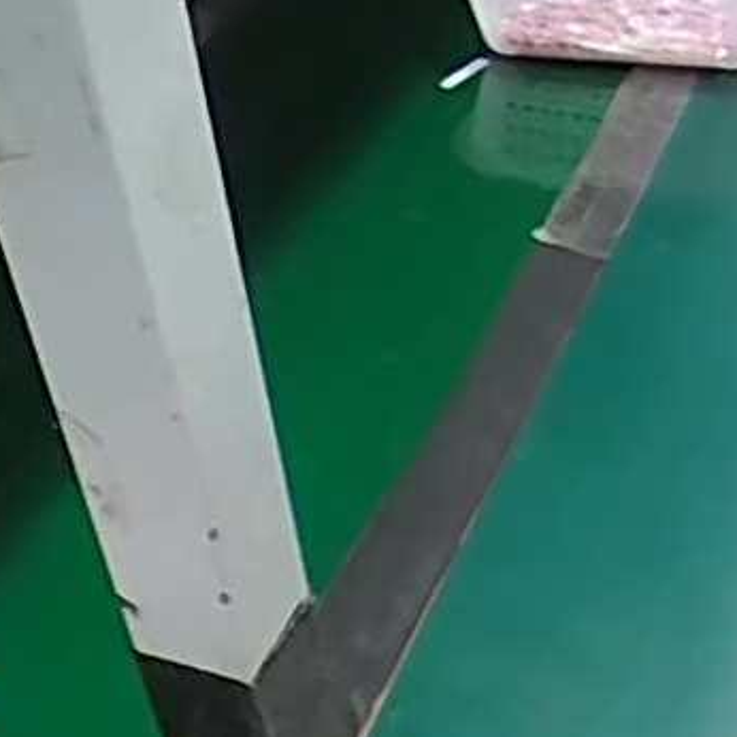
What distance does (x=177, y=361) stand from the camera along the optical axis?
31.7 cm

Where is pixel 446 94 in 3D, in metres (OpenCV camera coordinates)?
(0.059, -0.208, 0.959)

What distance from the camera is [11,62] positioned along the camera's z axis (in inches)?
10.83

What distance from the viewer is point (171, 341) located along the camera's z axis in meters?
0.313

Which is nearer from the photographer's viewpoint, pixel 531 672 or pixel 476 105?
pixel 531 672

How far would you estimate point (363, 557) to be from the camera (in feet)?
1.849

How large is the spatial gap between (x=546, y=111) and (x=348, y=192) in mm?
199

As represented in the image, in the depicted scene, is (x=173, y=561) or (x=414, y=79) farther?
(x=414, y=79)

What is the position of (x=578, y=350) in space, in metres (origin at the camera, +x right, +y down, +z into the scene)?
(0.108, -0.009, 0.650)

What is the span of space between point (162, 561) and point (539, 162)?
675 millimetres

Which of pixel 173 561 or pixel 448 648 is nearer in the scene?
pixel 173 561

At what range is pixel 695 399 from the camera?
0.612 m

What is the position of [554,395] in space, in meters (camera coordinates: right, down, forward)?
(0.091, 0.013, 0.618)

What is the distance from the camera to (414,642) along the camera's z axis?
20.21 inches

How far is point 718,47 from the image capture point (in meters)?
0.886

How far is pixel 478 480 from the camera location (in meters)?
0.587

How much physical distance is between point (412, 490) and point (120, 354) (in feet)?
0.965

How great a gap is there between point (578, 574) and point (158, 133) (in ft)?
1.033

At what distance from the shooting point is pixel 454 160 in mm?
1008

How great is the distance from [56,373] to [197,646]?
0.330 ft

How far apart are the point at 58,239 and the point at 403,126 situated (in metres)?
0.724

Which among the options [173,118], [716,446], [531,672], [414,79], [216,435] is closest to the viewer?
[173,118]

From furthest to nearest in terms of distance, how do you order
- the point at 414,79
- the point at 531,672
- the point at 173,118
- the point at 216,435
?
1. the point at 414,79
2. the point at 531,672
3. the point at 216,435
4. the point at 173,118
